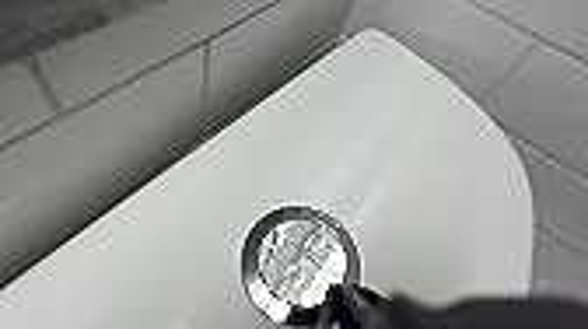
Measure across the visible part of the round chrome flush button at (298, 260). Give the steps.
True size: about 6.1 cm
Endpoints: (253, 302), (338, 223)
Size in the image = sqrt((338 - 253)^2 + (302 - 223)^2) = 116 px
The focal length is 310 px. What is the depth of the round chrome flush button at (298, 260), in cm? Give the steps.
Distance from the camera = focal length * true size / size in the image = 310 * 6.1 / 116 = 16.3 cm
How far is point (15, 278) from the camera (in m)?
0.152
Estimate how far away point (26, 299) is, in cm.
13.3
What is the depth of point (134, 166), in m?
0.184
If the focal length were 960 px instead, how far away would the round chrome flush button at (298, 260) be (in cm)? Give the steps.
Distance from the camera = focal length * true size / size in the image = 960 * 6.1 / 116 = 50.5 cm
